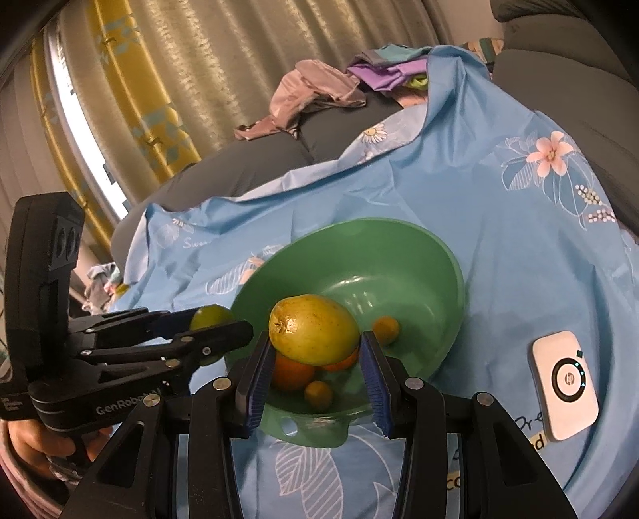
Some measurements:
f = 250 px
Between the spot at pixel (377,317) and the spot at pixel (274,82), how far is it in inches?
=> 40.3in.
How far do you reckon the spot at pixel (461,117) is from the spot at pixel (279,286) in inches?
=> 21.2in.
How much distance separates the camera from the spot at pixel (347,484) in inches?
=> 5.3in.
